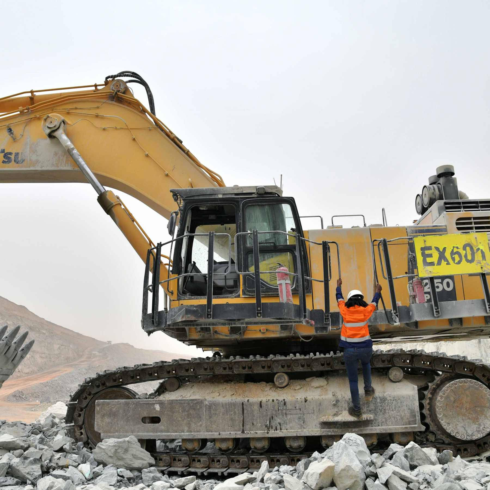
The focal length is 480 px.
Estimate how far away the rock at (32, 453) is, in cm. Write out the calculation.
Endpoints: (24, 452), (42, 453)
Actual span ≈ 21.9 cm
Span in the image = √((42 − 24)² + (453 − 452)²) = 18 px
Distance = focal length × actual span ÷ span in the image = 480 × 21.9 ÷ 18 = 584.0 cm
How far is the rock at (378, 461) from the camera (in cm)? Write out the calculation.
Endpoints: (373, 453), (381, 466)
Actual span ≈ 15.9 cm
Span in the image = √((381 − 373)² + (466 − 453)²) = 15 px
Distance = focal length × actual span ÷ span in the image = 480 × 15.9 ÷ 15 = 508.8 cm
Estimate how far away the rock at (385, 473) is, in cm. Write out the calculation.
Endpoints: (384, 466), (384, 483)
Actual span ≈ 16.9 cm
Span in the image = 483 − 466 = 17 px
Distance = focal length × actual span ÷ span in the image = 480 × 16.9 ÷ 17 = 477.2 cm
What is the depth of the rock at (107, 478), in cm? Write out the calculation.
Endpoints: (95, 479), (117, 479)
Actual span ≈ 24.5 cm
Span in the image = 117 − 95 = 22 px
Distance = focal length × actual span ÷ span in the image = 480 × 24.5 ÷ 22 = 534.5 cm
